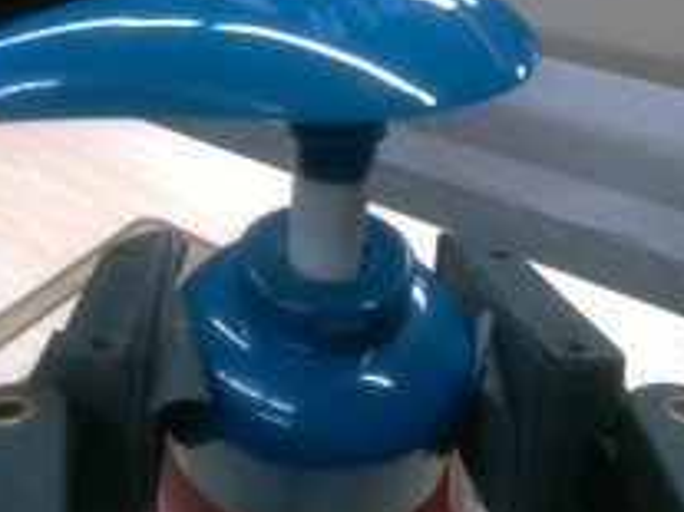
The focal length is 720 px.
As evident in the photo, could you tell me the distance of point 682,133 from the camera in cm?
209.4

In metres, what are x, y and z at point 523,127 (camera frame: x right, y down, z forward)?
(0.494, -0.359, 2.075)

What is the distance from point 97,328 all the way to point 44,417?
0.037 ft

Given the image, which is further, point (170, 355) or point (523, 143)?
point (523, 143)

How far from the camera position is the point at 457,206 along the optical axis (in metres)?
1.758

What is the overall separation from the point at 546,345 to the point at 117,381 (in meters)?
0.041

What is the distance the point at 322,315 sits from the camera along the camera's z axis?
0.068 metres

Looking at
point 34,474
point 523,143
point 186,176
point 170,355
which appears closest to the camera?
point 34,474

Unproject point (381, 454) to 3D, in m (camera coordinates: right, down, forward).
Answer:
(0.003, 0.019, 0.070)

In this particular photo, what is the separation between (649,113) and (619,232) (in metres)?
0.642

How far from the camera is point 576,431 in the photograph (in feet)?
0.239

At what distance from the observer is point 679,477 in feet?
0.196

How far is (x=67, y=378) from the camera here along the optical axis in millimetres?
64

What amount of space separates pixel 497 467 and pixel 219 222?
43.2 centimetres

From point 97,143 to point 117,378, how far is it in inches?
21.55

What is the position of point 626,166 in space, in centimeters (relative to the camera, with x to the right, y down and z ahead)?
(71.1, -22.8, 193.9)

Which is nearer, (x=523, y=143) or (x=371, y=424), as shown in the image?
(x=371, y=424)

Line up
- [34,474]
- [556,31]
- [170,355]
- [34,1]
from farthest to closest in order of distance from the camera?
[556,31], [34,1], [170,355], [34,474]

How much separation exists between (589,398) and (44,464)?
0.163ft

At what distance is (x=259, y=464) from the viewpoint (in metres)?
0.070

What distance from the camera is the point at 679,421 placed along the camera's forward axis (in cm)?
6.6

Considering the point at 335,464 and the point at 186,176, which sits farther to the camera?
the point at 186,176

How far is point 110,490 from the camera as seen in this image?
0.218 feet
